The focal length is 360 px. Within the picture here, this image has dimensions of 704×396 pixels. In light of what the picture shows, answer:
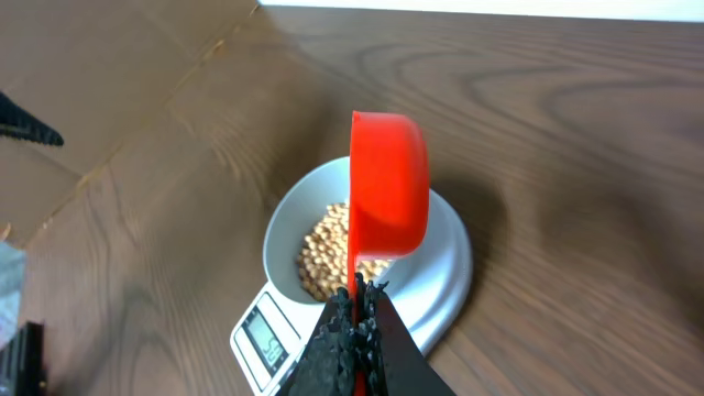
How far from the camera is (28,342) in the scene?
0.529 m

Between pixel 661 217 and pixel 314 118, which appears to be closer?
pixel 661 217

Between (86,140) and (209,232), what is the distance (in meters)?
0.569

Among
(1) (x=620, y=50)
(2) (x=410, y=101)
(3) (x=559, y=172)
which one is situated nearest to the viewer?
(3) (x=559, y=172)

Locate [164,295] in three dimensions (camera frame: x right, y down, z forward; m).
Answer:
(-0.234, 0.126, 0.451)

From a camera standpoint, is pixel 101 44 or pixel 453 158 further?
pixel 101 44

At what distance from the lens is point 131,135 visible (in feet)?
2.824

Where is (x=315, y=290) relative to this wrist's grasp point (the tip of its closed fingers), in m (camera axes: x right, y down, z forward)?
(-0.025, 0.036, 0.174)

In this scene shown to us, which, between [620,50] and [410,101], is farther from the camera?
[410,101]

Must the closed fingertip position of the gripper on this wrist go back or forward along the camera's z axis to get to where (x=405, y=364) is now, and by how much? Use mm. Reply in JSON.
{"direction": "back", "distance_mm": 34}

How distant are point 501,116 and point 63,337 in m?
0.658

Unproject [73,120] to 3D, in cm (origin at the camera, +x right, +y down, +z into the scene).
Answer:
(-61.5, -16.9, 78.9)

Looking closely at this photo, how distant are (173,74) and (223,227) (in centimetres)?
58.3

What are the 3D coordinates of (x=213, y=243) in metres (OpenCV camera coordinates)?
(-0.173, 0.061, 0.457)

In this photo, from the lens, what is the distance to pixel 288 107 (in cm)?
55.1

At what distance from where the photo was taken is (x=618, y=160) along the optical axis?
26.3 cm

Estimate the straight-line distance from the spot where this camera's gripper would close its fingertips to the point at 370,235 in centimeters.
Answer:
4.0

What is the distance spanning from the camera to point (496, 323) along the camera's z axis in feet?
0.804

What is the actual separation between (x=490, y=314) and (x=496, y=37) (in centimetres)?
31.0

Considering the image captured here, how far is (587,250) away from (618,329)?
0.052m

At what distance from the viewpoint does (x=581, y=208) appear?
0.258 m

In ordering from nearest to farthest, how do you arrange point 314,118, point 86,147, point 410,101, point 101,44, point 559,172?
point 559,172 < point 410,101 < point 314,118 < point 101,44 < point 86,147

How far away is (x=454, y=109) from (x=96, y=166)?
86.0 cm

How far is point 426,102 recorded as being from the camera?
0.402 m

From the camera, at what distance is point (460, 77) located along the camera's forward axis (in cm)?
39.7

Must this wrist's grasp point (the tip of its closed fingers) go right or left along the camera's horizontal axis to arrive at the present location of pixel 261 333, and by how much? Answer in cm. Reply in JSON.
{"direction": "left", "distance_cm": 7.8}

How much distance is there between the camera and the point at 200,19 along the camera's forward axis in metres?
0.845
